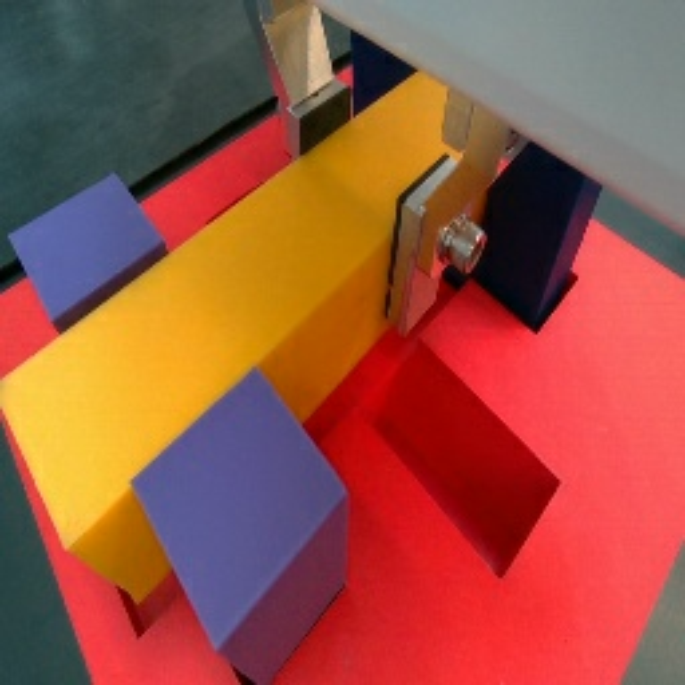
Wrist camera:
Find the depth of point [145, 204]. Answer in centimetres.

20.5 cm

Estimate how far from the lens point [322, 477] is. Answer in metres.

0.079 m

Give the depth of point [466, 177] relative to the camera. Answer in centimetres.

10.3 cm

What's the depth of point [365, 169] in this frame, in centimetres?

12.6 cm

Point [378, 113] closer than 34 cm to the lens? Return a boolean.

true

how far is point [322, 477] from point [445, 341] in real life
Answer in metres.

0.097 m

